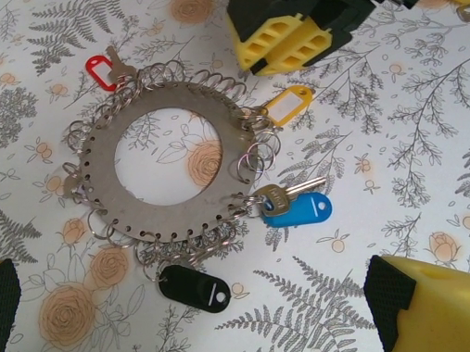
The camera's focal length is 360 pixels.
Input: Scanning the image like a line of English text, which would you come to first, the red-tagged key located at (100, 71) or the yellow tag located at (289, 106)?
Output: the red-tagged key
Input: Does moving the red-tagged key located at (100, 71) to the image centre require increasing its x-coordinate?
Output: yes
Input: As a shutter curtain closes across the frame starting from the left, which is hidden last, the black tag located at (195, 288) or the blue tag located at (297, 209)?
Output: the blue tag
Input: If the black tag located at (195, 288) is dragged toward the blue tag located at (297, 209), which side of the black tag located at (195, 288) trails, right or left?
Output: left
